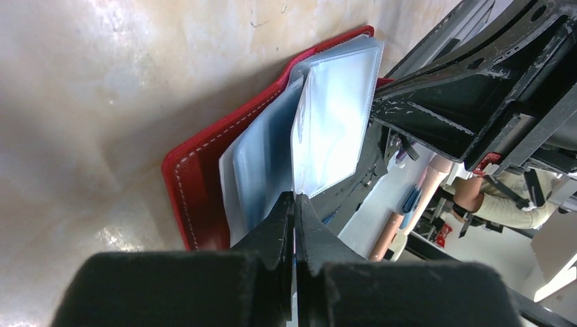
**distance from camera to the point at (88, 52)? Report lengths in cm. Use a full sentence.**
The point at (88, 52) lies at roughly 7.4 cm from the camera.

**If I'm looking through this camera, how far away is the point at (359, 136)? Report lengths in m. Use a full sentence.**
The camera sees the point at (359, 136) at a depth of 0.205 m.

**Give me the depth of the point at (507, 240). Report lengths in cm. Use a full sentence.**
The point at (507, 240) lies at roughly 457.8 cm from the camera.

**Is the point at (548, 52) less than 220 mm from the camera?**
yes

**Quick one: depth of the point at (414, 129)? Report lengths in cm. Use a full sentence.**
The camera sees the point at (414, 129) at a depth of 20.9 cm.

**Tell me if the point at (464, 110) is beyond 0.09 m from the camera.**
yes

